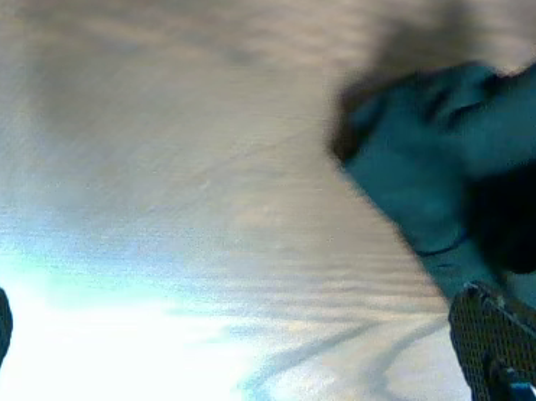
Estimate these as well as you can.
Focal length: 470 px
### Relative to the gripper, is the black fabric @ (491,155) on the left?
No.

### Along the approach direction, how far must the gripper still advance to reach the black fabric @ (491,155)?
Something like 18.0 centimeters.

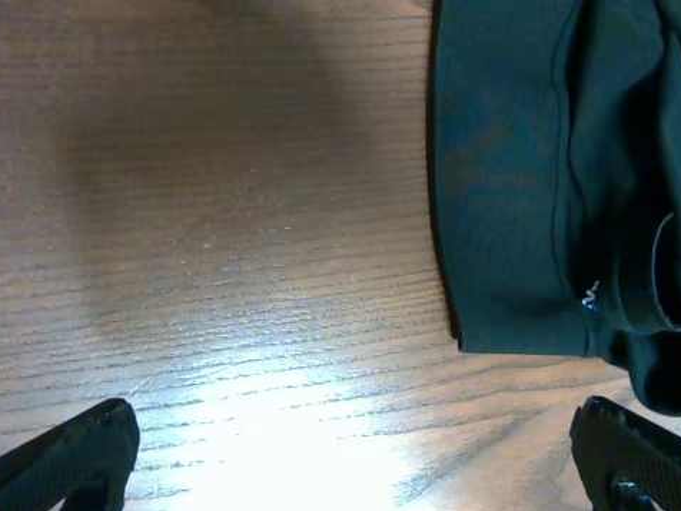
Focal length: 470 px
### Relative to the gripper, is the black fabric @ (621,159) on the left?
No.

### Along the approach direction, how far must the gripper still advance to reach the black fabric @ (621,159)?
Something like 13.4 centimeters.

